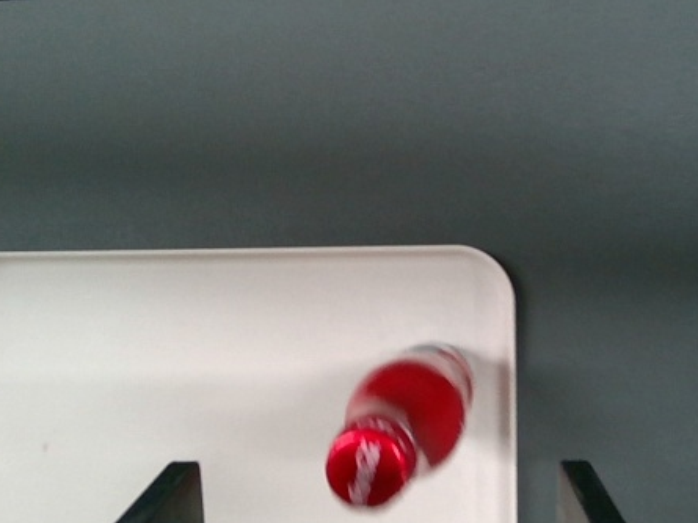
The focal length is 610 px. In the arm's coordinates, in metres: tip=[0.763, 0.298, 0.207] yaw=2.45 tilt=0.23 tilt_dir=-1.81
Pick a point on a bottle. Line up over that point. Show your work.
Bottle: at (400, 426)
Where the gripper would land: (395, 440)
Error right in the image ≈ 0.000 m
Error up in the image ≈ 0.003 m
Image right, in the arm's axes = (cos(yaw), sin(yaw)) = (cos(2.45), sin(2.45)) = (-0.770, 0.638)
Image up, in the arm's axes = (-sin(yaw), cos(yaw)) = (-0.638, -0.770)
Move = error right × image right + error up × image up = 0.000 × (-0.770, 0.638) + 0.003 × (-0.638, -0.770) = (-0.002, -0.002) m
Goal = tip + move = (0.763, 0.298) + (-0.002, -0.002) = (0.761, 0.296) m
Length of the move = √((-0.002)² + (-0.002)²) = 0.003 m
Lined up already (within 0.02 m)? 0.003 < 0.02, so yes
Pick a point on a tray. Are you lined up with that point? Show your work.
Tray: at (140, 357)
Where the gripper would land: (395, 440)
Error right in the image ≈ -0.192 m
Error up in the image ≈ 0.014 m
Image right, in the arm's axes = (cos(yaw), sin(yaw)) = (cos(2.45), sin(2.45)) = (-0.770, 0.638)
Image up, in the arm's axes = (-sin(yaw), cos(yaw)) = (-0.638, -0.770)
Move = error right × image right + error up × image up = -0.192 × (-0.770, 0.638) + 0.014 × (-0.638, -0.770) = (0.139, -0.133) m
Goal = tip + move = (0.763, 0.298) + (0.139, -0.133) = (0.902, 0.165) m
Length of the move = √(0.139² + (-0.133)²) = 0.192 m
Lined up (within 0.02 m)? 0.192 ≥ 0.02, so no
